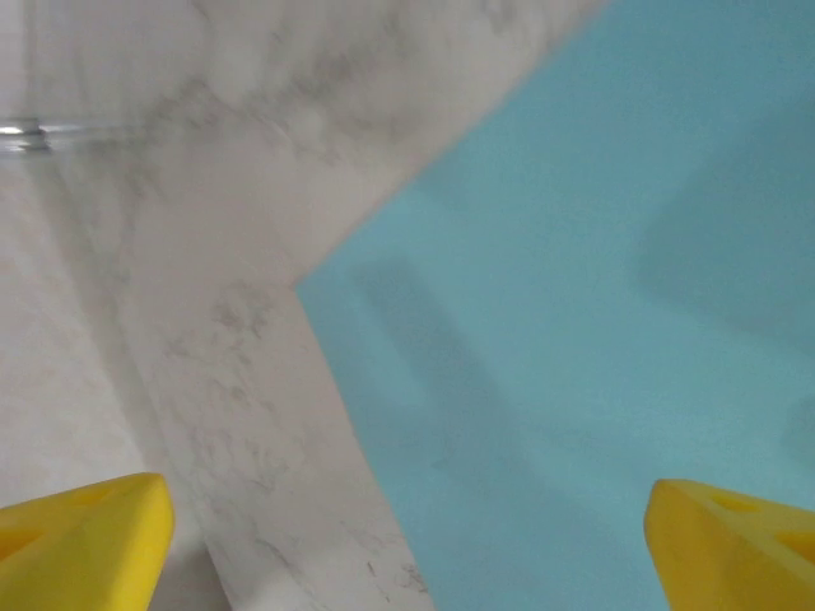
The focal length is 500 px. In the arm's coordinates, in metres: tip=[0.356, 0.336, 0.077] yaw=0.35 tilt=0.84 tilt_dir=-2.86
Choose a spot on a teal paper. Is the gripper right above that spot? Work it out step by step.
Teal paper: at (611, 255)
Going straight down, the gripper lands at: (585, 390)
Gap right in the image ≈ 0.002 m
Gap up in the image ≈ 0.037 m
Image right, in the arm's axes = (cos(yaw), sin(yaw)) = (cos(0.35), sin(0.35)) = (0.939, 0.343)
Image up, in the arm's axes = (-sin(yaw), cos(yaw)) = (-0.343, 0.939)
Move = gap right × image right + gap up × image up = 0.002 × (0.939, 0.343) + 0.037 × (-0.343, 0.939) = (-0.011, 0.035) m
Target = tip + move = (0.356, 0.336) + (-0.011, 0.035) = (0.345, 0.371) m
Length of the move = √((-0.011)² + 0.035²) = 0.037 m
Lined up (within 0.02 m)? 0.037 ≥ 0.02, so no
